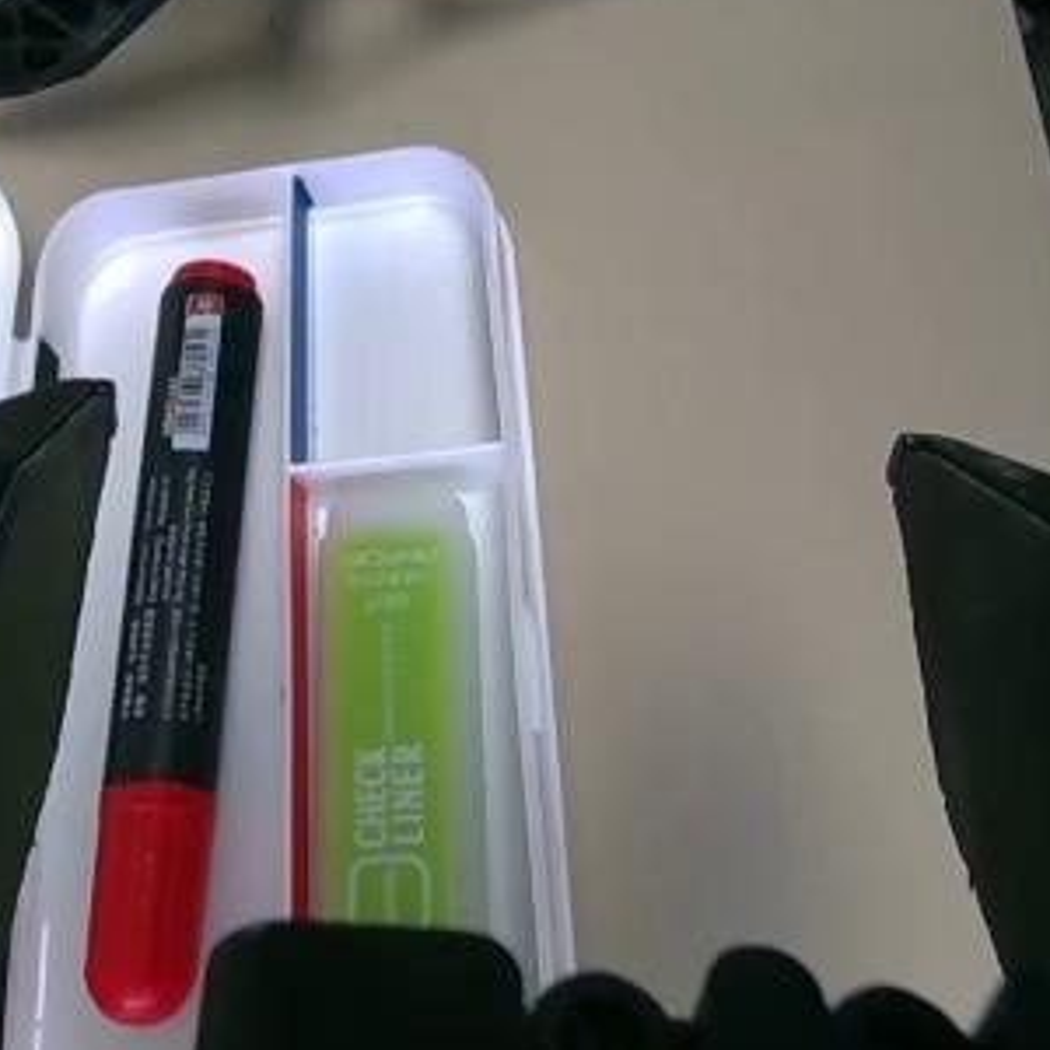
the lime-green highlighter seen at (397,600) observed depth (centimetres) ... 21.1
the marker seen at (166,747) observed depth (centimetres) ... 20.4
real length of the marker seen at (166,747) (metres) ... 0.122
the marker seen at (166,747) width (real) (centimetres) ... 1.6
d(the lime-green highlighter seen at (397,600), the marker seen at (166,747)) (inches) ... 1.6
